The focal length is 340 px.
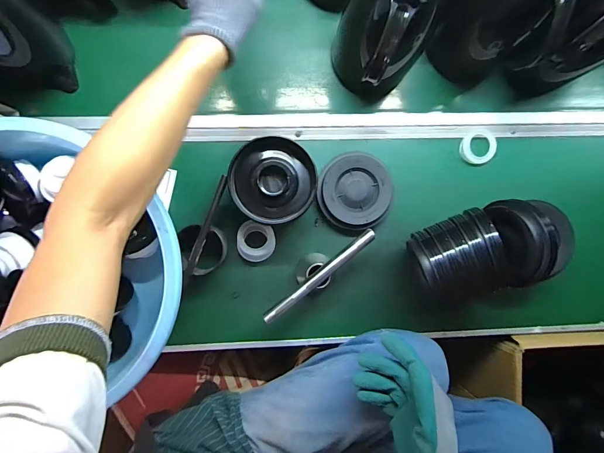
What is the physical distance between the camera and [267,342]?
0.555 meters

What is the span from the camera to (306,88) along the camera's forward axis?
1.830 feet

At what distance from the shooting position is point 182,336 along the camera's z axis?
1.652ft

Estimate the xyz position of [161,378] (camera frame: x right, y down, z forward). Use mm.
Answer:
(-250, 270, 600)

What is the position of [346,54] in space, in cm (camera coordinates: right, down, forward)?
(6.7, -26.2, 51.4)

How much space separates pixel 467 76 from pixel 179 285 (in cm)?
57.6

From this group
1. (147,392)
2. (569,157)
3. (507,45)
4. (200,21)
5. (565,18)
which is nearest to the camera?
(200,21)

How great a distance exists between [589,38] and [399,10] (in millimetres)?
262

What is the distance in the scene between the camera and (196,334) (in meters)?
0.514

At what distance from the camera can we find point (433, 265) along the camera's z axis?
1.483ft

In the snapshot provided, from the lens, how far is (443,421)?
0.352m

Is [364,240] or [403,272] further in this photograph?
[403,272]

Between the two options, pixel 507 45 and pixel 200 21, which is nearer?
pixel 200 21

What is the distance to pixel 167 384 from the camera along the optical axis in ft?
1.976

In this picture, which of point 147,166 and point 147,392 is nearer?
point 147,166

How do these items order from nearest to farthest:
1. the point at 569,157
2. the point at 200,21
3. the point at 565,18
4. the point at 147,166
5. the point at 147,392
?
the point at 147,166 → the point at 200,21 → the point at 565,18 → the point at 147,392 → the point at 569,157

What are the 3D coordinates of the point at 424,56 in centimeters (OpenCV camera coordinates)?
(21.0, -29.1, 57.8)

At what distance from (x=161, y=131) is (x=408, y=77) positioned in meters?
0.480

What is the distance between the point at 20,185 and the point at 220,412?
1.366 feet

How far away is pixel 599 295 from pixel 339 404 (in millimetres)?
604

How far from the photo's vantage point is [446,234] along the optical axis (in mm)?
468

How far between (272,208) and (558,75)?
497mm

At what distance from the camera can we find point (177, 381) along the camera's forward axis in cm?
60.8
